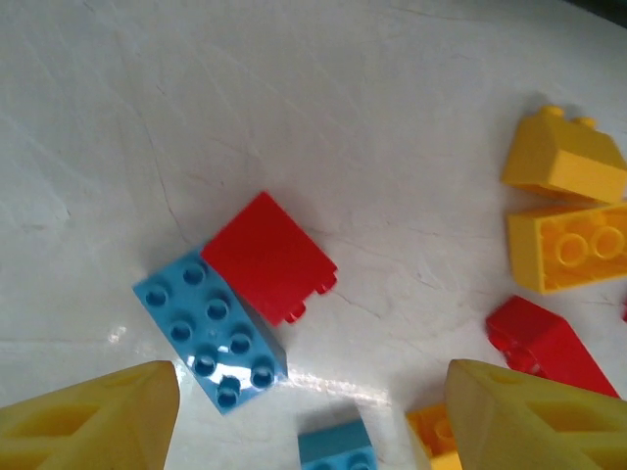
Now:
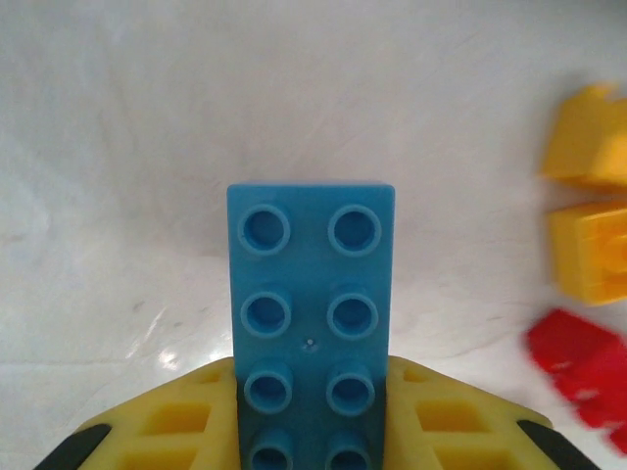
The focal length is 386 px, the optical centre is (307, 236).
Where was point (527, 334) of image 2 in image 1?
[488, 318]
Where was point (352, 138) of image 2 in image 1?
[343, 145]
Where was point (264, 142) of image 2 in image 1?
[265, 146]
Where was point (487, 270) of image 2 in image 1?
[456, 263]
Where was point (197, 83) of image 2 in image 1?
[206, 92]
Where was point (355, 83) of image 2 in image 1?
[346, 97]
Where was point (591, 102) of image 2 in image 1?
[545, 122]
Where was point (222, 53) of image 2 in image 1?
[230, 66]
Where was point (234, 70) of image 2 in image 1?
[240, 82]
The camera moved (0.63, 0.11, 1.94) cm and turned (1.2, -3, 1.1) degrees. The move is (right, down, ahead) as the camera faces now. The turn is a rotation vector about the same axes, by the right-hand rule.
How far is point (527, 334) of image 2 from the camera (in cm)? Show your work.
Match in image 1: (488, 318)
Lens distortion: small
Corrected for the turn = (488, 318) rotated by (-1.2, 3, -1.1) degrees = (516, 325)
Shift in x = 516 - 527 = -11 px
Pixels from centre = 516 - 307 = 209 px
Depth = (focal length * move right - pixels from centre * move ahead) / shift = (386 * 0.63 - 209 * 1.94) / (-11) = (243.18 - 405.46) / (-11) = -162.28 / (-11) = 14.8 cm
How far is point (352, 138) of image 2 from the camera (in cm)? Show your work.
Match in image 1: (343, 145)
Lens distortion: small
Corrected for the turn = (343, 145) rotated by (-1.2, 3, -1.1) degrees = (362, 152)
Shift in y = 152 - 138 = 14 px
Pixels from centre = 152 - 236 = -84 px
Depth = (focal length * move down - pixels from centre * move ahead) / shift = (386 * 0.11 - (-84) * 1.94) / 14 = (42.46 - (-162.96)) / 14 = 205.42 / 14 = 14.7 cm
